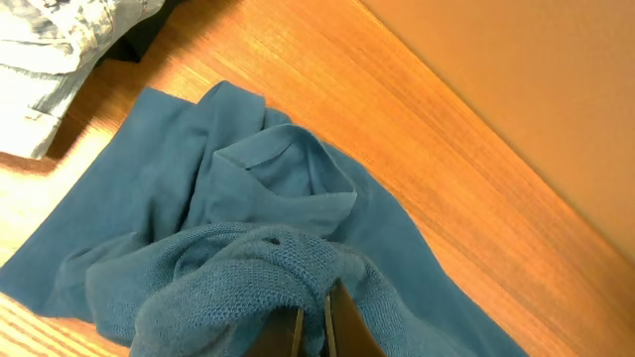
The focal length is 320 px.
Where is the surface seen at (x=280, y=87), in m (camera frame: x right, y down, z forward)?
(-0.043, -0.104, 0.366)

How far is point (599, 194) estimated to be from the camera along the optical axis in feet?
1.723

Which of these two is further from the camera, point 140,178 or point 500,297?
point 500,297

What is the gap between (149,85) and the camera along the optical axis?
302mm

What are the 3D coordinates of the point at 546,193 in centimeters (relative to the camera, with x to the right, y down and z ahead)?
(39.2, 2.6, 54.9)

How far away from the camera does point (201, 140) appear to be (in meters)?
0.282

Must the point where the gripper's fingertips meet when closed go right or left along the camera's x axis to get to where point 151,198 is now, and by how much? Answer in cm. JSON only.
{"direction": "left", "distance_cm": 13.6}

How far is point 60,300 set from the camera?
222mm

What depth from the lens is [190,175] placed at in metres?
0.275

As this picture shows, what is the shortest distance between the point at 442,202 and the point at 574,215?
327 mm

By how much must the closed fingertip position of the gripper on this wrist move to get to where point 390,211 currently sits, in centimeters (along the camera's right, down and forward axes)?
(8.0, 0.2, 25.7)

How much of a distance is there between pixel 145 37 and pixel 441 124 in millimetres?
387

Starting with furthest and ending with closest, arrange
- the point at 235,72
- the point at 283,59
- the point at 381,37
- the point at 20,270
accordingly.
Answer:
1. the point at 381,37
2. the point at 283,59
3. the point at 235,72
4. the point at 20,270

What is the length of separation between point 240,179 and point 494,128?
1.459 ft

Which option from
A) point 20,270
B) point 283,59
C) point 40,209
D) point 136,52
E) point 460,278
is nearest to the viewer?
point 20,270

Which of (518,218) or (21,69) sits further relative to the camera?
(518,218)

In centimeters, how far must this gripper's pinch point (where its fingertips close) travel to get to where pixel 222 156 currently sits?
20.1

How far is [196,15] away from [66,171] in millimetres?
204

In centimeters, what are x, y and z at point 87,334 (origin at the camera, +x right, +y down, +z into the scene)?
(-17.0, 11.5, 23.5)

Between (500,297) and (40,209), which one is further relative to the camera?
(500,297)

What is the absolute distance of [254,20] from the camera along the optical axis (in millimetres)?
376

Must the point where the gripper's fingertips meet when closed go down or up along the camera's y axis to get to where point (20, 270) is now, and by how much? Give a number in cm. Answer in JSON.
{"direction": "down", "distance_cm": 2.9}

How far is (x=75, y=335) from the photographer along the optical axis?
0.760 feet

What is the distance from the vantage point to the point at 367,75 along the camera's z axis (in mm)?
432

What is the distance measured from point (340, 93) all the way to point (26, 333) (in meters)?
0.364

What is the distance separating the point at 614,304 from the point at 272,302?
0.734 meters

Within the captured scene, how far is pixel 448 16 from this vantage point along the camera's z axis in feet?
1.380
